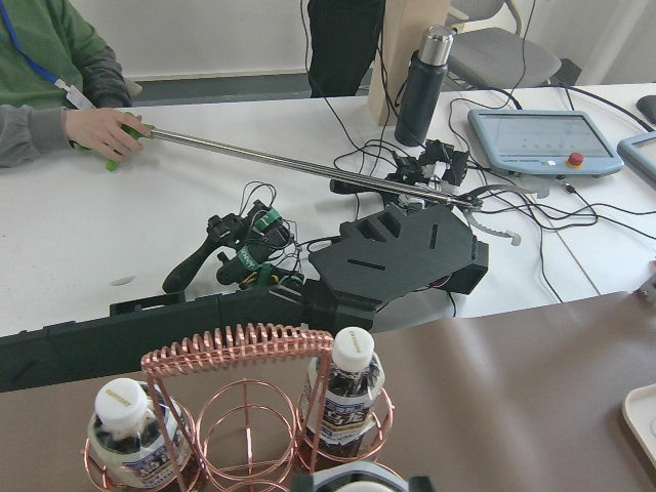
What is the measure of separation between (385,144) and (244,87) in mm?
1479

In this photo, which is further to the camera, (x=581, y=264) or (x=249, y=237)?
(x=581, y=264)

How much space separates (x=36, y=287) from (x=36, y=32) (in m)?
0.618

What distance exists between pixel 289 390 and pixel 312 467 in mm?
124

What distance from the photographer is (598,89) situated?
1.281m

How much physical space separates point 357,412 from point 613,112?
1.195 m

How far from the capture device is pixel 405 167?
0.879 meters

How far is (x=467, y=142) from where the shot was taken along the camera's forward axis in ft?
3.494

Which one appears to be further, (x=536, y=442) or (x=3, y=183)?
(x=3, y=183)

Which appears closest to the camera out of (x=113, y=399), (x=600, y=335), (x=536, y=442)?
(x=113, y=399)

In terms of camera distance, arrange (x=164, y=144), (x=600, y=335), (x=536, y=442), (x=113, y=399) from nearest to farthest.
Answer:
(x=113, y=399), (x=536, y=442), (x=600, y=335), (x=164, y=144)

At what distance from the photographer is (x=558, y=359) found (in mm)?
614

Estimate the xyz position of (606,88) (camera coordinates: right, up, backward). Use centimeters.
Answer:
(75.4, 43.5, -129.0)

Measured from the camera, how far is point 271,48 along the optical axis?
7.328ft

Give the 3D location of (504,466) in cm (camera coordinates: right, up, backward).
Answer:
(19.3, -23.9, -52.1)

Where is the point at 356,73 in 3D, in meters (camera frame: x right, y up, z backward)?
(0.086, 0.544, -1.477)

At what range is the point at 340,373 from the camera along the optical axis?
14.19 inches

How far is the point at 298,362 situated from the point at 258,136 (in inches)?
22.85

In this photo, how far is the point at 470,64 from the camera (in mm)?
1958

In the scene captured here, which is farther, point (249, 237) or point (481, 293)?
point (481, 293)

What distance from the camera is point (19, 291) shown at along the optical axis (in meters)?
0.709

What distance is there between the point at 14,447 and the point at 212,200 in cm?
49.7

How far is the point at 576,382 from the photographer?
1.951 ft
